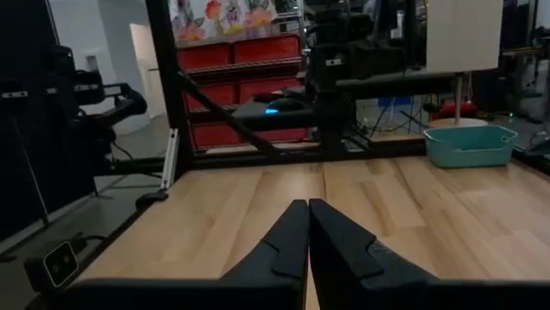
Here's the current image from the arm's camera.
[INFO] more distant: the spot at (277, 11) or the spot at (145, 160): The spot at (277, 11).
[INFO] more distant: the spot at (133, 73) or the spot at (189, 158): The spot at (133, 73).
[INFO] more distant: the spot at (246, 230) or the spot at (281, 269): The spot at (246, 230).
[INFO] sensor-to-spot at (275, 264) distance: 6 cm.
